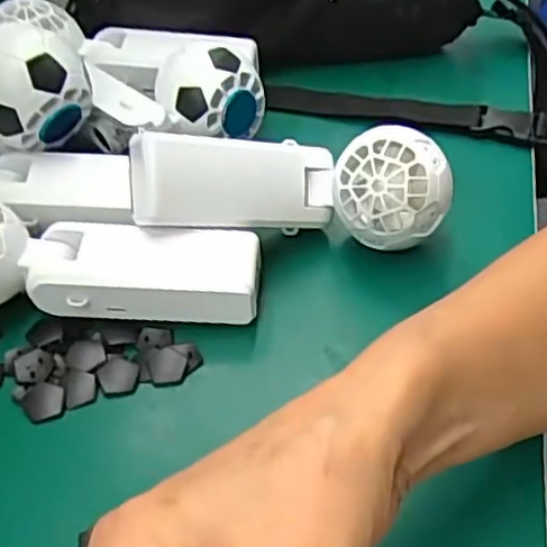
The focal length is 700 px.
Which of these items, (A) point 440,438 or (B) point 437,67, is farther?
(B) point 437,67

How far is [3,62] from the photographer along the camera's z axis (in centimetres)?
38.3

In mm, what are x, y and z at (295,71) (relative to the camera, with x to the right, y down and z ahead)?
(19, -143, 531)

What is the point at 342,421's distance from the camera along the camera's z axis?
0.617ft

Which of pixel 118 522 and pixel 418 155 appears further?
pixel 418 155

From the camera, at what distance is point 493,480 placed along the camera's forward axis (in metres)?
0.257

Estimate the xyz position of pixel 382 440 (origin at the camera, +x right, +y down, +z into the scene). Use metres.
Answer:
(0.030, 0.047, 0.189)

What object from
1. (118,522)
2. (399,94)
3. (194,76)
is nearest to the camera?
(118,522)

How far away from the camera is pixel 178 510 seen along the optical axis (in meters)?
0.177

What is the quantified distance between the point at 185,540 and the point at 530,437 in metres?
0.149

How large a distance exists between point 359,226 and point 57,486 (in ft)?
0.627

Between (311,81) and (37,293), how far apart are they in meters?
0.268

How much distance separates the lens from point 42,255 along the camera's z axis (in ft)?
1.179

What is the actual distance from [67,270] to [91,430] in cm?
7.8

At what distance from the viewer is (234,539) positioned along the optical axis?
0.551ft

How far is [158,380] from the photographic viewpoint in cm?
34.0

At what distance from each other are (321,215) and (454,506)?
18.5 cm

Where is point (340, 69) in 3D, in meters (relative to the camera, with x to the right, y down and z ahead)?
(0.052, -0.148, 0.540)

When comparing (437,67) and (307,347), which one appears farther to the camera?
(437,67)

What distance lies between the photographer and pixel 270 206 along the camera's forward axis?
37.7cm

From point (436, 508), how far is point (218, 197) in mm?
189

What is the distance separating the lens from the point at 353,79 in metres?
0.533

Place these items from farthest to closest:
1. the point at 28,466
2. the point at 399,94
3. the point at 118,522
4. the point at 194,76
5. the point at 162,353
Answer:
the point at 399,94
the point at 194,76
the point at 162,353
the point at 28,466
the point at 118,522
